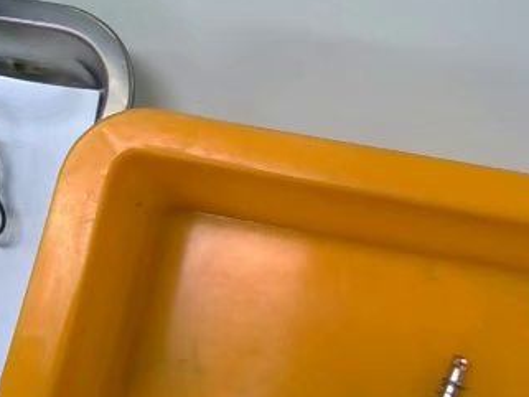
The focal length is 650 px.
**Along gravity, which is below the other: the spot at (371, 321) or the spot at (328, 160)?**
The spot at (371, 321)

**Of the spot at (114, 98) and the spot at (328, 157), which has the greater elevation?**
The spot at (328, 157)

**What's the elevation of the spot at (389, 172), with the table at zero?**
~69 mm

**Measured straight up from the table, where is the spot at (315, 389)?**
~0 mm

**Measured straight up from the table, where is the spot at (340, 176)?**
~68 mm

